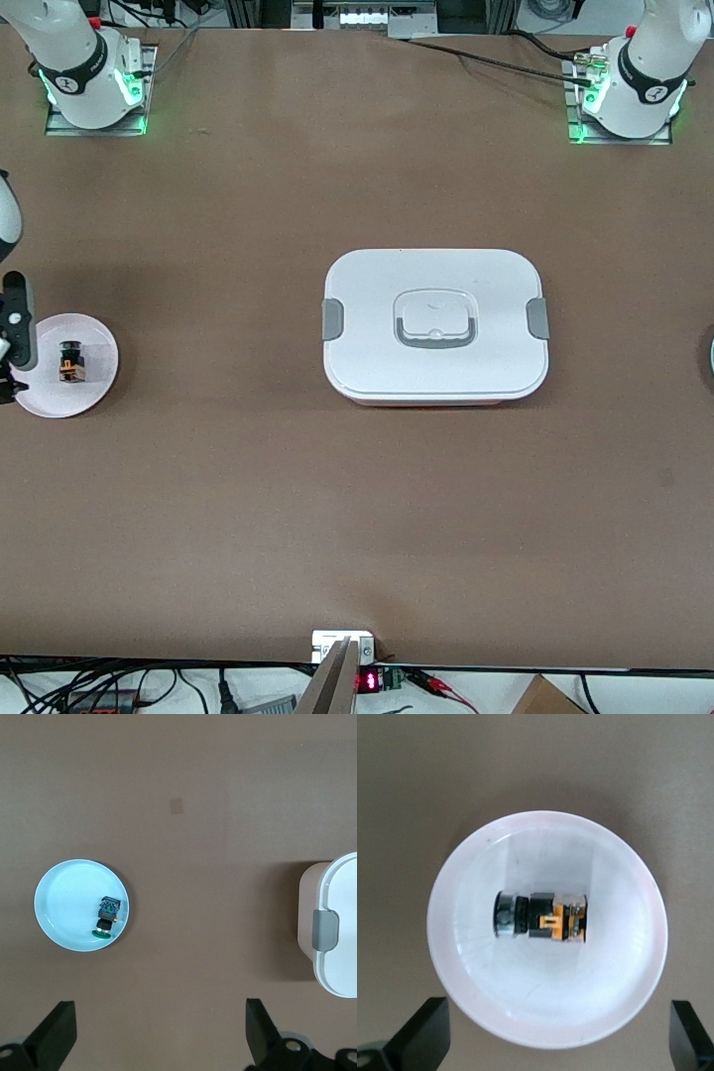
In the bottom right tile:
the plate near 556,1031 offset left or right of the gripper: Left by 13 mm
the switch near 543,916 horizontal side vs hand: Left
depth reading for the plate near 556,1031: 301 mm
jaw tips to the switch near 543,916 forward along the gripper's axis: 105 mm
